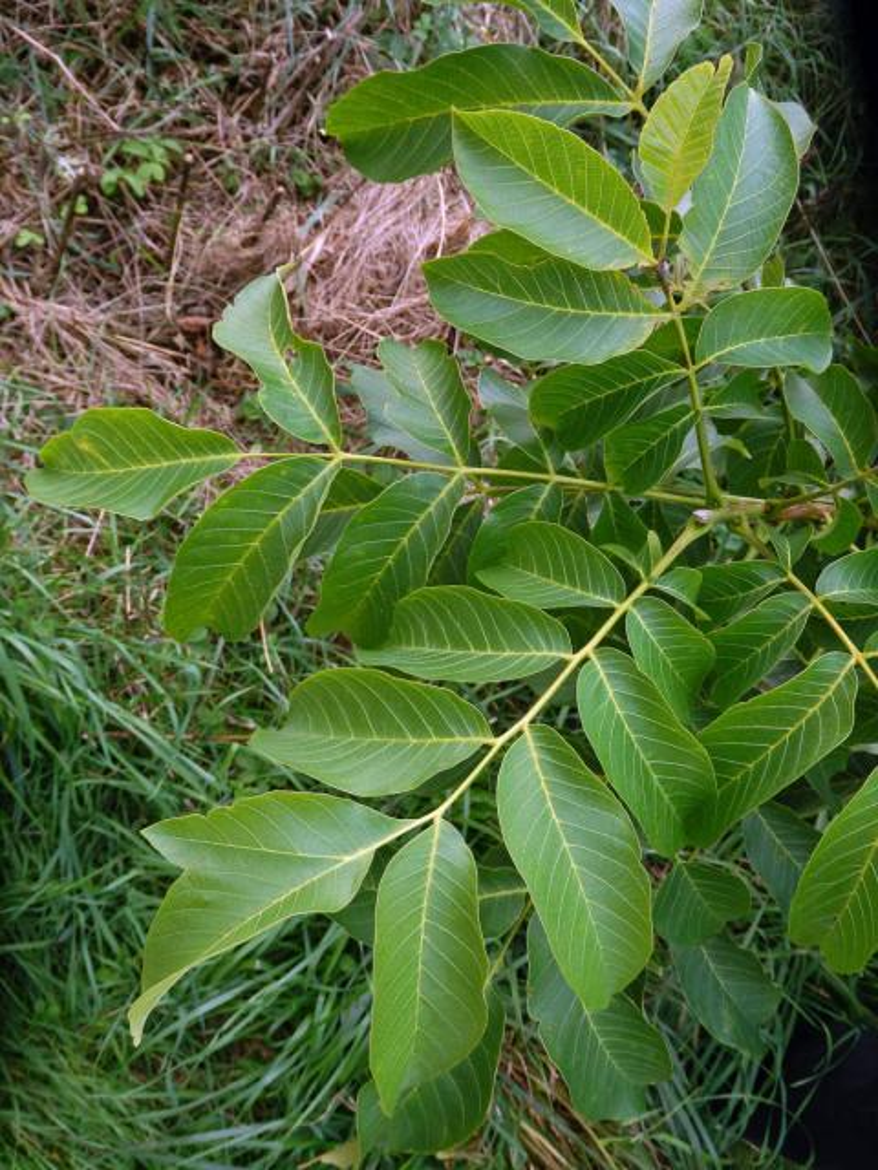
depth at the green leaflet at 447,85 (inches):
25.9
